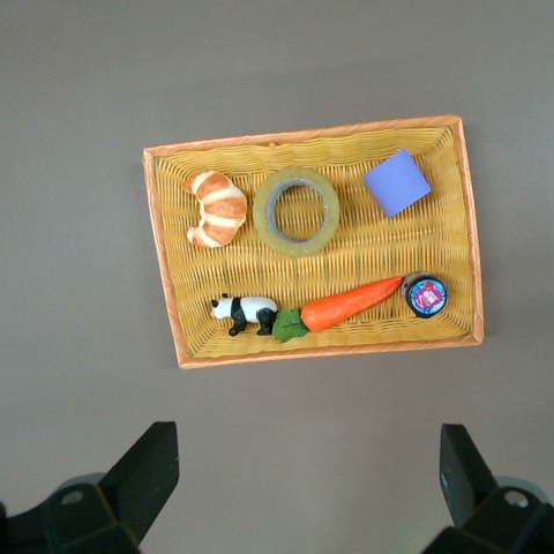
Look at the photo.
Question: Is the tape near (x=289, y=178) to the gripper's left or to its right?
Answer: Left

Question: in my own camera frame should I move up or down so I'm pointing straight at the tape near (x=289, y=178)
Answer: Up

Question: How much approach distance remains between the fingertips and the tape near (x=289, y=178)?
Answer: 40.8 cm

